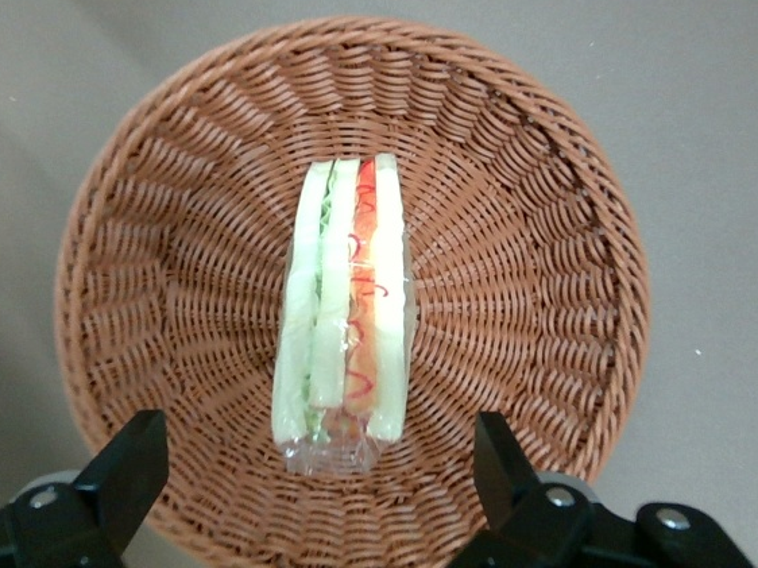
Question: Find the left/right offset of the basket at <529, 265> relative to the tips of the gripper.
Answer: The left/right displacement of the basket at <529, 265> relative to the tool tip is 10.7 cm to the right.

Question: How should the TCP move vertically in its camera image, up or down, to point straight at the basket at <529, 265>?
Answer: The gripper, to aim squarely at the basket at <529, 265>, must move in the image up.

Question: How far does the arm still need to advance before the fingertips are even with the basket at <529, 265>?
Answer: The along-axis distance from the fingertips to the basket at <529, 265> works out to 13.8 cm.

